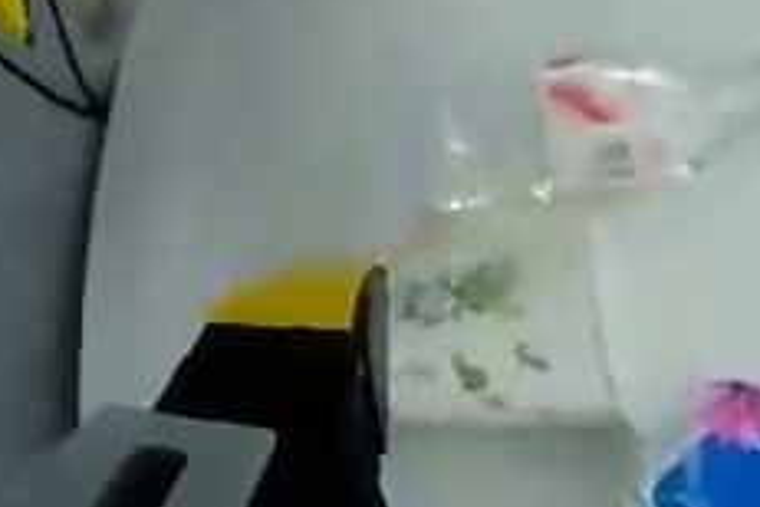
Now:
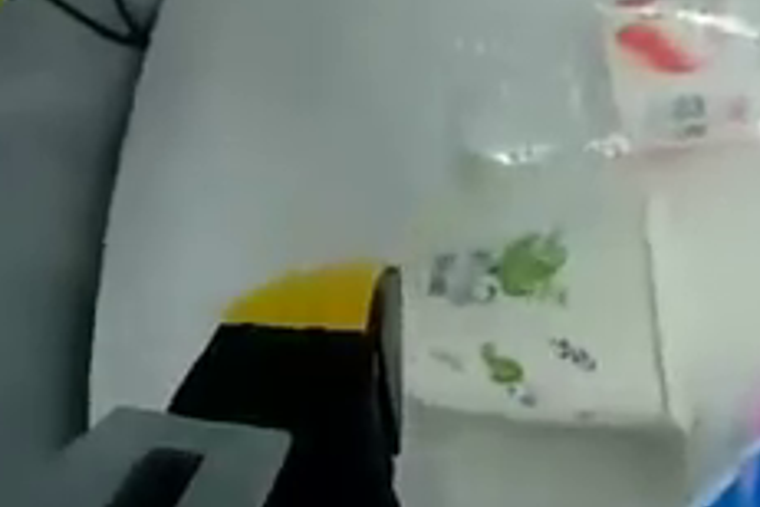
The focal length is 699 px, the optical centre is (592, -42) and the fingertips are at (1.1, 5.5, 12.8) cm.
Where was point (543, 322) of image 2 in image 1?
[503, 334]
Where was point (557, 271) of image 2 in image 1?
[511, 291]
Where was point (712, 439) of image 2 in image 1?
[656, 430]
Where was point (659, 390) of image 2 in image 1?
[607, 387]
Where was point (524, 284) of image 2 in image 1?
[484, 304]
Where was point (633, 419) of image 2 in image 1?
[586, 414]
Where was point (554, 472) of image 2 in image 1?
[521, 465]
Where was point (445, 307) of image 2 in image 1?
[416, 328]
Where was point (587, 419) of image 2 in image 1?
[547, 416]
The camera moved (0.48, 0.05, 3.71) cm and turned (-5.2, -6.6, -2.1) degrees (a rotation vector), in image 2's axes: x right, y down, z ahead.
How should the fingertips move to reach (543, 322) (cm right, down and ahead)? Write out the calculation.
In image 1: (503, 334)
Lens distortion: too large to triangulate
Depth by eye ≈ 16.7 cm
Right of the camera ≈ -1.3 cm
Down from the camera ≈ 9.6 cm
Offset = (right, down, depth) − fingertips = (-1.3, 9.6, 16.7) − (1.1, 5.5, 12.8) = (-2.4, 4.1, 3.9) cm
Is that point where the fingertips would close? no
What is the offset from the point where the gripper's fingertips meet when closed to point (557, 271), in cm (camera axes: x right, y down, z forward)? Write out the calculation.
In image 1: (511, 291)
Lens distortion: too large to triangulate
Depth by eye ≈ 17.6 cm
Right of the camera ≈ -0.9 cm
Down from the camera ≈ 8.5 cm
Offset = (right, down, depth) − fingertips = (-0.9, 8.5, 17.6) − (1.1, 5.5, 12.8) = (-2.0, 3.0, 4.8) cm
Is that point where the fingertips would close? no
